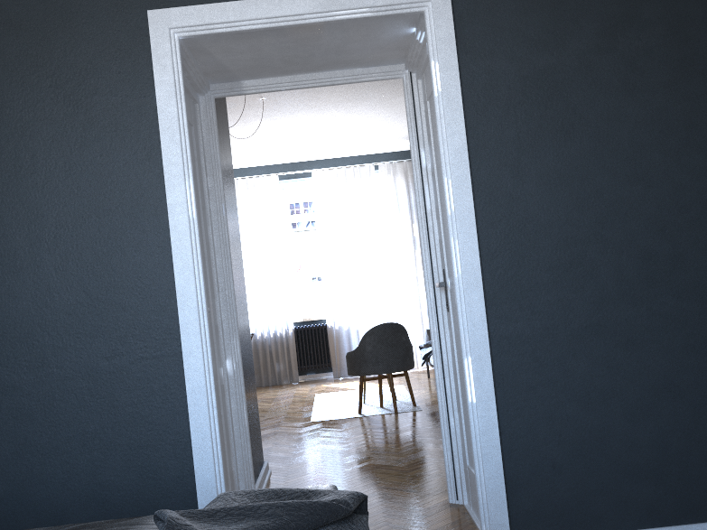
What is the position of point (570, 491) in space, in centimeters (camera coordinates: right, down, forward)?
(84, 87, 310)

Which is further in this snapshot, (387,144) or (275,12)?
(387,144)

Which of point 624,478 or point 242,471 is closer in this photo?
point 624,478

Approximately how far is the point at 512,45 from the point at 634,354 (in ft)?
4.24

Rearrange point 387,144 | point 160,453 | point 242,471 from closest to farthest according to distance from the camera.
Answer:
point 160,453 → point 242,471 → point 387,144

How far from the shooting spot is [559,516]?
10.1 ft

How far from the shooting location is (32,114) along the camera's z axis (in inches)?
122

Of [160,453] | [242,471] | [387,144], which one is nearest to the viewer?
[160,453]

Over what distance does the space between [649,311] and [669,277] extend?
6.1 inches

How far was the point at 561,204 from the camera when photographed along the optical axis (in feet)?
10.3

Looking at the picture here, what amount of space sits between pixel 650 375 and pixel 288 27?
79.3 inches

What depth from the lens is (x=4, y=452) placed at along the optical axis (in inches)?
120

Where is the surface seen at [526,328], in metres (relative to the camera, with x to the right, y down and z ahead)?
(0.67, 0.25, 3.12)

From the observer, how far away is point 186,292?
120 inches

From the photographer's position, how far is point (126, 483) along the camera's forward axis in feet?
10.0

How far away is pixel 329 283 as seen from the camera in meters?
10.5

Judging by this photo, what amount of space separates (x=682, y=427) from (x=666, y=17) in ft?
5.24

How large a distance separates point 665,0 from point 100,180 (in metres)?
2.32

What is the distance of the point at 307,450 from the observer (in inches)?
228

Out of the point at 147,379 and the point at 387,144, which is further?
the point at 387,144

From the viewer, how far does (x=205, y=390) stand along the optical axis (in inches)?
120

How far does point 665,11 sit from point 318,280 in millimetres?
8076

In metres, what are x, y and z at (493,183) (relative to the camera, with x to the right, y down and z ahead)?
(0.54, -0.32, 3.13)
